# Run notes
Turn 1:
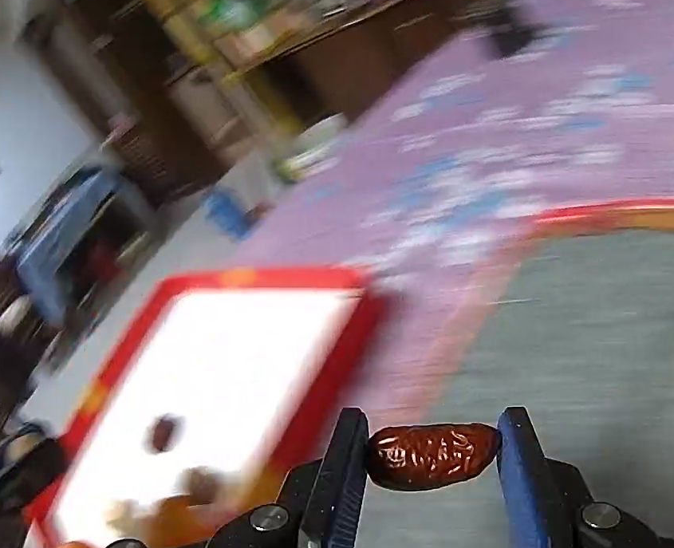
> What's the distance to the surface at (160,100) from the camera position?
3.6 m
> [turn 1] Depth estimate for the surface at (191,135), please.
3.8 m
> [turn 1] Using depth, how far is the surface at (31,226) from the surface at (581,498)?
4.7 m
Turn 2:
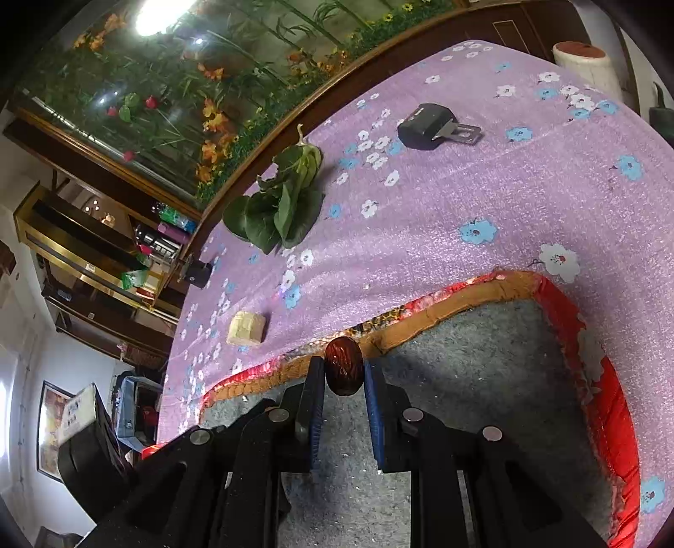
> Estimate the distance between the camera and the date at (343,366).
0.1 m
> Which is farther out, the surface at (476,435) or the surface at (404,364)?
the surface at (404,364)
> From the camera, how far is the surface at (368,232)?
0.2 m
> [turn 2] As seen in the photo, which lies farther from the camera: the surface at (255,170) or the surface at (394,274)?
the surface at (255,170)
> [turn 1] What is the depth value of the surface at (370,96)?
1.7 m
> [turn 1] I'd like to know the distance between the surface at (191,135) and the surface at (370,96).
2.5 m
